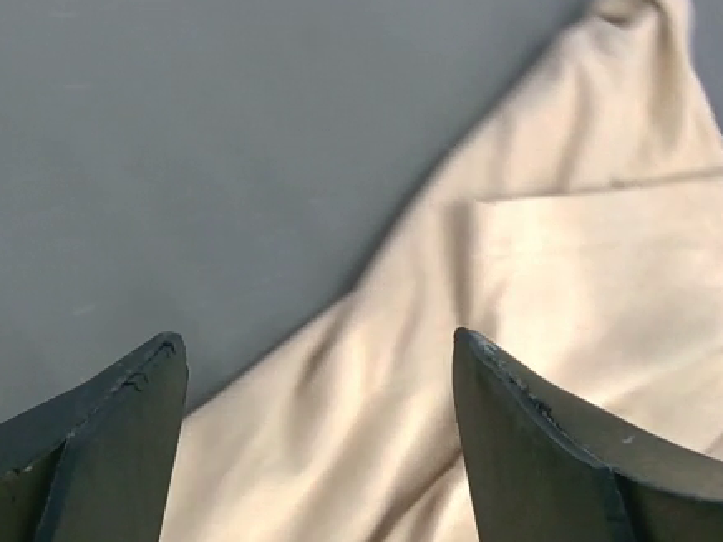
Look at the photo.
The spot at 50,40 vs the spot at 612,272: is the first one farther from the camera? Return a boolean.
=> false
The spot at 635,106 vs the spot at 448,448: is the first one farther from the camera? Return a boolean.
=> true
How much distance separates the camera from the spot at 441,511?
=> 0.224m
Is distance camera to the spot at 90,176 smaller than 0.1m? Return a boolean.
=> false
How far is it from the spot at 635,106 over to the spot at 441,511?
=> 0.187m
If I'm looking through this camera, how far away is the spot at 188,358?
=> 0.221m
